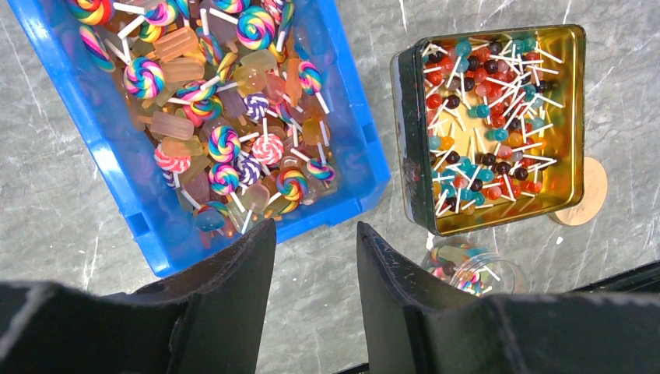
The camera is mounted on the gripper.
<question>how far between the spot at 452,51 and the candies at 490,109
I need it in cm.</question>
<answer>7.5 centimetres</answer>
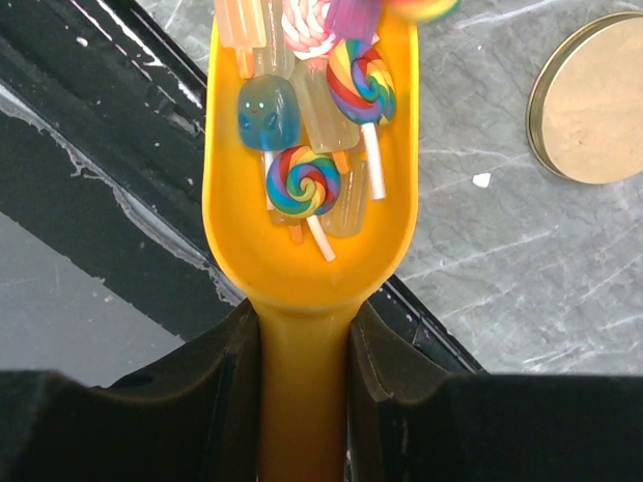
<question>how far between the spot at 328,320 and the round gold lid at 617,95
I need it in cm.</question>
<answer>20.3 centimetres</answer>
